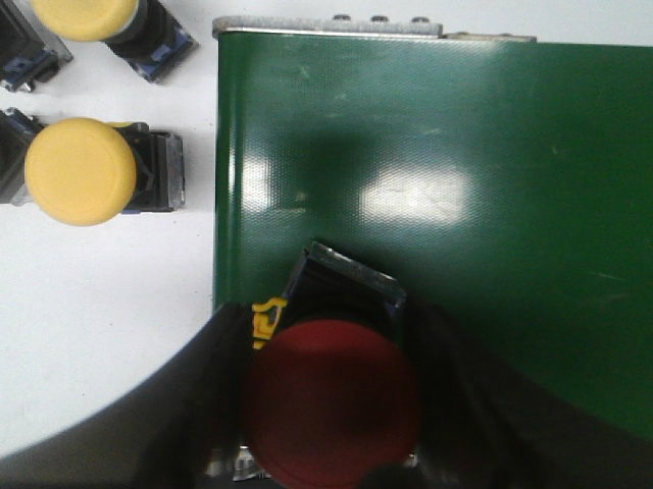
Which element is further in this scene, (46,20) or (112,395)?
(112,395)

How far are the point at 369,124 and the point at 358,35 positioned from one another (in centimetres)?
3.0

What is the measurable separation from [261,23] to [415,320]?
0.114 meters

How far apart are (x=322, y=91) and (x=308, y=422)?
0.112 meters

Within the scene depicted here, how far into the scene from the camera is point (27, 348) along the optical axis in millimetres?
257

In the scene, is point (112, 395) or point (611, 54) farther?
point (112, 395)

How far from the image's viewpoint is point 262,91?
0.571 feet

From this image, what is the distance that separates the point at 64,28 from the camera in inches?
6.78

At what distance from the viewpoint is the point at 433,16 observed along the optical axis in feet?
0.774

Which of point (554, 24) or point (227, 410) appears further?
point (554, 24)

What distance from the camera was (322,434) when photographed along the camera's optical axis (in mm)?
102

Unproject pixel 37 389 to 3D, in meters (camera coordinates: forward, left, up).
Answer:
(0.258, 0.149, -0.086)

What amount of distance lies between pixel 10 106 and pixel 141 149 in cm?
9.4

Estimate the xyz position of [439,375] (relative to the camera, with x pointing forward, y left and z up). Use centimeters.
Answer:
(9.9, -2.2, -3.0)

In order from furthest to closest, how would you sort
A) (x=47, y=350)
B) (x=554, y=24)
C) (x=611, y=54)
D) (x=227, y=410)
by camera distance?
(x=47, y=350), (x=554, y=24), (x=611, y=54), (x=227, y=410)

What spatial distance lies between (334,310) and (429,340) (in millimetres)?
32

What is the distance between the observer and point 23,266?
0.253 metres

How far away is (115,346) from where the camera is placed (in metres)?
0.255

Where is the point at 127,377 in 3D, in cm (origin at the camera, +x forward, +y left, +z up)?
(25.6, 10.2, -7.9)

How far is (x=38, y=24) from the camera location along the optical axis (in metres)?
0.242

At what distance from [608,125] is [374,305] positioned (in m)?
0.104

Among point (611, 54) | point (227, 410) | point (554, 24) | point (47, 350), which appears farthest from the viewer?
point (47, 350)

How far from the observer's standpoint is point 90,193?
0.174m
